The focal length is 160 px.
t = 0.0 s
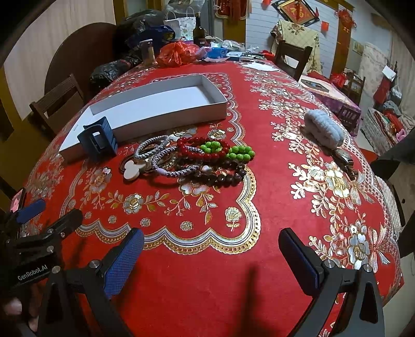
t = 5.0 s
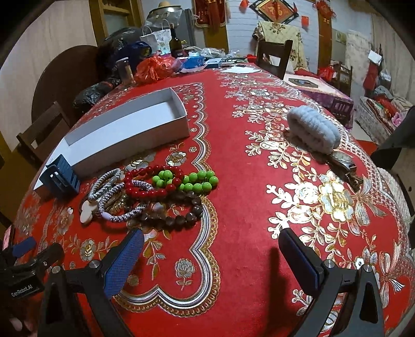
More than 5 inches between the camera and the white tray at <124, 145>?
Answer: Yes
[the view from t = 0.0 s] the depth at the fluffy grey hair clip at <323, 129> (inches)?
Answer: 8.2 inches
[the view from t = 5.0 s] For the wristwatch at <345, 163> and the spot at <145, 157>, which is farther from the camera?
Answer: The spot at <145, 157>
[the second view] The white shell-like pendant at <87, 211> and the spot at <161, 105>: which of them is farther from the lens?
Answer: The spot at <161, 105>
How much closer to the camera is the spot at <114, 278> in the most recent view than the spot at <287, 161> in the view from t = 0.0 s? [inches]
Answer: 5.5 inches
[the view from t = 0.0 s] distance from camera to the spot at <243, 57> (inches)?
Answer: 26.5 inches
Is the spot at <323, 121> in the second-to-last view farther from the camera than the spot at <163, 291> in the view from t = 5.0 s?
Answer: Yes
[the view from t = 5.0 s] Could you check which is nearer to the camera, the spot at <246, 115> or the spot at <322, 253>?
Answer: The spot at <322, 253>
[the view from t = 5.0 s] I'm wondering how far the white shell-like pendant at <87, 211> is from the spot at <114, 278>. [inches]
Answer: 5.2 inches
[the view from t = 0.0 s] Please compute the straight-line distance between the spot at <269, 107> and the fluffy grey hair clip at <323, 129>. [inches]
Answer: 5.2 inches
